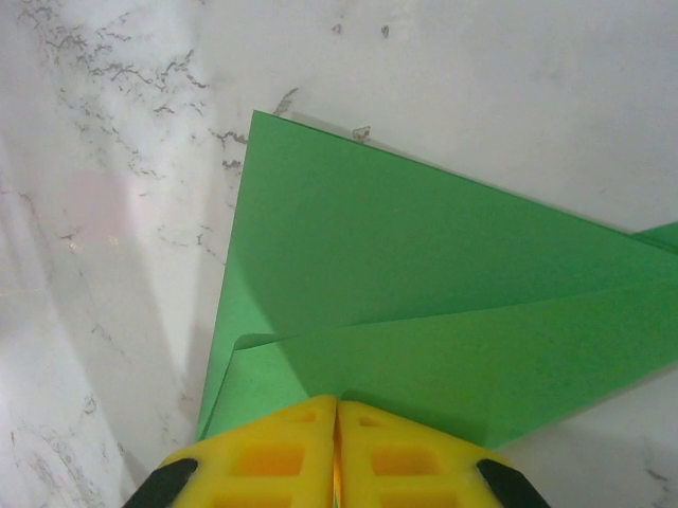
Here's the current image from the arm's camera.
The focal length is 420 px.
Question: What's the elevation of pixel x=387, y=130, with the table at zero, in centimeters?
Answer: 0.0cm.

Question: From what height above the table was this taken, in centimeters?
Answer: 7.2cm.

